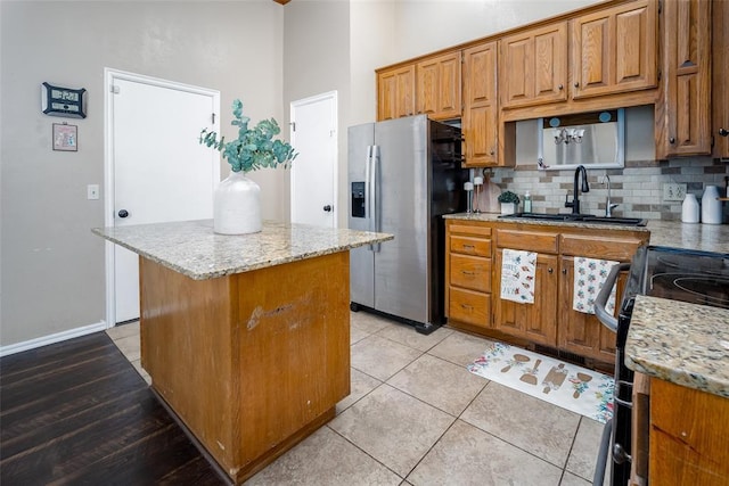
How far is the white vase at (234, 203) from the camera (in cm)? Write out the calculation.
Endpoints: (237, 172), (237, 235)
Physical size: about 31.0 cm
Apparent size = 235 - 172 = 63 px
Focal length: about 370 px
Distance from the camera = focal length * physical size / apparent size = 370 * 31.0 / 63 = 182.1 cm
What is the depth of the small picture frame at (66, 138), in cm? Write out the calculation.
Endpoints: (65, 123), (65, 151)
Physical size: about 21.7 cm
Apparent size = 151 - 123 = 28 px
Distance from the camera = focal length * physical size / apparent size = 370 * 21.7 / 28 = 286.8 cm
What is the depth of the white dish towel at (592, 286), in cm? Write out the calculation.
Endpoints: (593, 258), (593, 314)
Physical size: about 34.7 cm
Apparent size = 314 - 258 = 56 px
Distance from the camera = focal length * physical size / apparent size = 370 * 34.7 / 56 = 229.3 cm
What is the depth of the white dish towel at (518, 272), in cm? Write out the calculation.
Endpoints: (519, 250), (519, 303)
Physical size: about 37.5 cm
Apparent size = 303 - 250 = 53 px
Distance from the camera = focal length * physical size / apparent size = 370 * 37.5 / 53 = 261.8 cm
